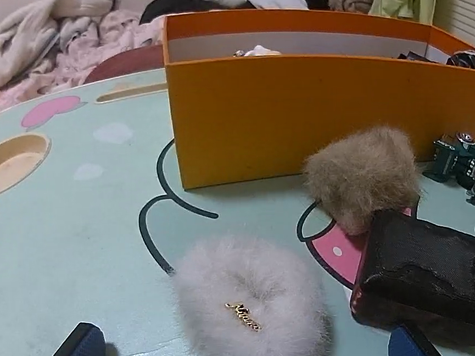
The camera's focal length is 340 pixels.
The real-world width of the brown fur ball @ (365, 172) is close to 31 mm.
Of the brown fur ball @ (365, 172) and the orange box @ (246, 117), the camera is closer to the brown fur ball.
